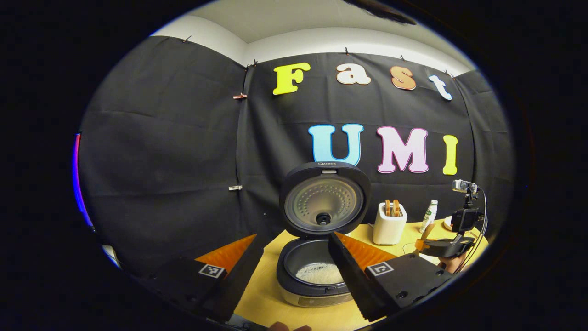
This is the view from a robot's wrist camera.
Q1. Which is closer to where the photo was taken from, the spot at pixel (263, 190) or the spot at pixel (330, 208)?
(A) the spot at pixel (263, 190)
(B) the spot at pixel (330, 208)
A1. B

Q2. distance from camera to the spot at pixel (373, 146)?
(A) 279 mm
(B) 467 mm
(C) 1305 mm
(D) 781 mm
A2. D

Q3. Of the two, the spot at pixel (319, 90) and the spot at pixel (186, 145), which is closest to the camera?
(A) the spot at pixel (186, 145)
(B) the spot at pixel (319, 90)
A3. A

Q4. So how far away from us is the spot at pixel (344, 193) in this picture?
(A) 351 mm
(B) 247 mm
A4. A

Q5. Can you estimate how far the spot at pixel (319, 90) is from the spot at pixel (186, 145)?
(A) 907 mm
(B) 437 mm
(C) 3898 mm
(D) 1880 mm
A5. A

